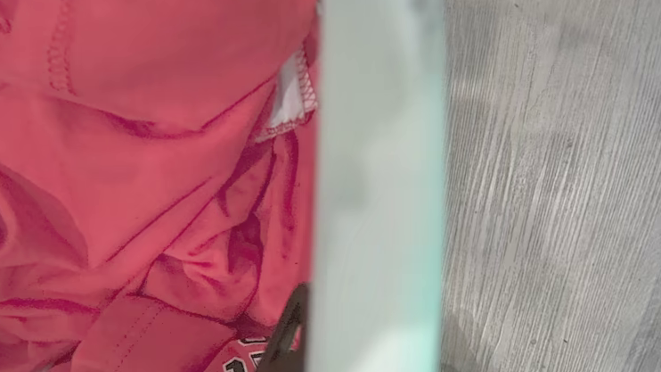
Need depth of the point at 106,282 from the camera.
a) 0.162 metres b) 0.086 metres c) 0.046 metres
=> a)
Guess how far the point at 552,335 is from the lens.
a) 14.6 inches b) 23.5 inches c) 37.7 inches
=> a)
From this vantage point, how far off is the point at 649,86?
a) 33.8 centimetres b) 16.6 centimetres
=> a)
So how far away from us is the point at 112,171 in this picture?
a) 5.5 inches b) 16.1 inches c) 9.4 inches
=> a)
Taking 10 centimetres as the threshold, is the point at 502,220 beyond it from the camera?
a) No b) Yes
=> b)
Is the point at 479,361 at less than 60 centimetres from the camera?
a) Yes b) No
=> a)
